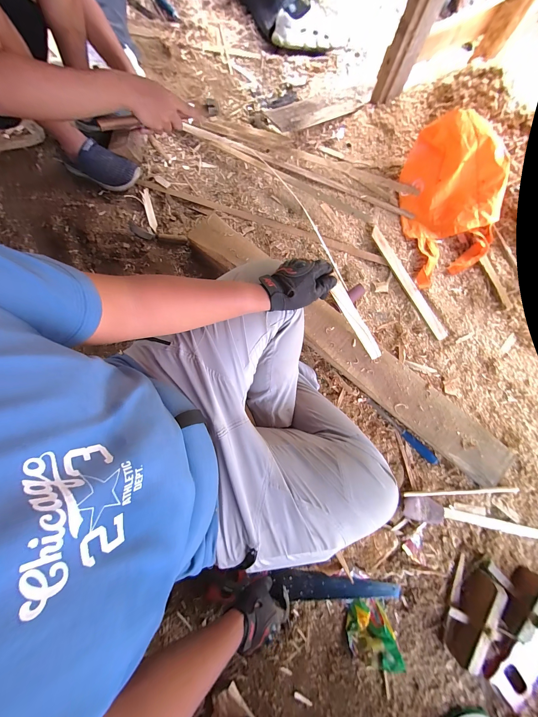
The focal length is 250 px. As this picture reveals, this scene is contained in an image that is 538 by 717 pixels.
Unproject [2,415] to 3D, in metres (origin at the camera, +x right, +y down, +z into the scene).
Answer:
(-0.178, 0.037, 0.173)

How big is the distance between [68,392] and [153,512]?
0.144 metres

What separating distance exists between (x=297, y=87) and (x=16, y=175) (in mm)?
1056

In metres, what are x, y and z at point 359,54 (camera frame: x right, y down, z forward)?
(0.406, -1.359, 1.046)

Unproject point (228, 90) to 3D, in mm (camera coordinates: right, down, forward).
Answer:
(-147, -985, 878)

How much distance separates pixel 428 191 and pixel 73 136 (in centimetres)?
109.0

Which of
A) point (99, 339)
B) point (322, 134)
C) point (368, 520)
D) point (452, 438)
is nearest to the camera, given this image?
point (99, 339)

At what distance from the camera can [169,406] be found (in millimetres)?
377

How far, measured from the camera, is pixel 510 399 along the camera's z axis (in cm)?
72.4

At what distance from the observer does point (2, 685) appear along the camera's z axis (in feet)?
0.453

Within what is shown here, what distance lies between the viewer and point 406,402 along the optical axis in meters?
0.656

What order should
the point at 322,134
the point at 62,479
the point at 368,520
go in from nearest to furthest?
the point at 62,479 < the point at 368,520 < the point at 322,134

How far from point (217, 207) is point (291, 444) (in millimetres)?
778

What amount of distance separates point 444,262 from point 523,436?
56.2 cm

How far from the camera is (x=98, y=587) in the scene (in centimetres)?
19.3

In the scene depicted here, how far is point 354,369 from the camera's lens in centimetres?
67.7

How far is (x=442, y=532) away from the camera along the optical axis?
25.38 inches

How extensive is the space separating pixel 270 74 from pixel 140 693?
1.601 meters

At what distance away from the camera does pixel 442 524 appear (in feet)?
2.131

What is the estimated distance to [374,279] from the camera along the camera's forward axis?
31.25 inches

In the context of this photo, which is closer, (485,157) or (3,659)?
(3,659)

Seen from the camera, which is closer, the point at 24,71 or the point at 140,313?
the point at 140,313

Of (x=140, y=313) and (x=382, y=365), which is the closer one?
(x=140, y=313)
